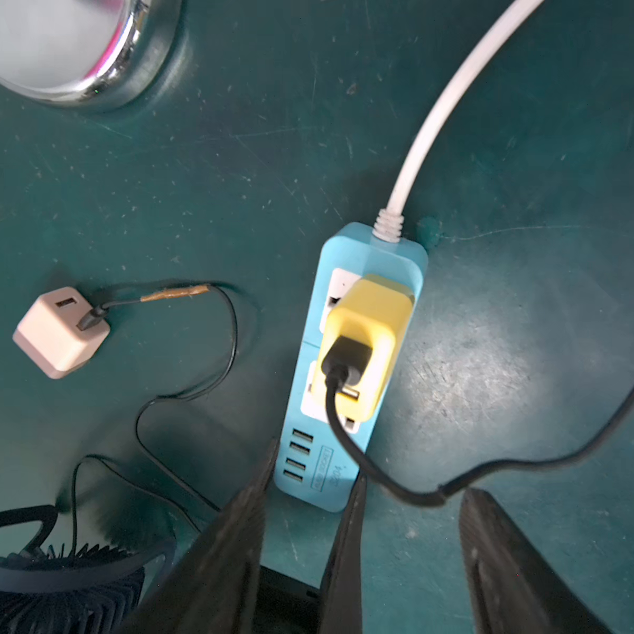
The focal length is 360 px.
* **the dark desk fan at pixel (43, 592) side relative to gripper (left/right):** Left.
* **the yellow adapter at pixel (375, 324) offset from gripper (L/R):** 9 mm to the right.
* **required lateral move for the pink adapter at pixel (59, 332):** Left.
* **in-plane offset from the gripper's centerline to the light-blue power strip at pixel (361, 252):** 4 mm to the right; 40 mm up.
* **end effector approach offset of the yellow adapter at pixel (375, 324):** 51 mm.
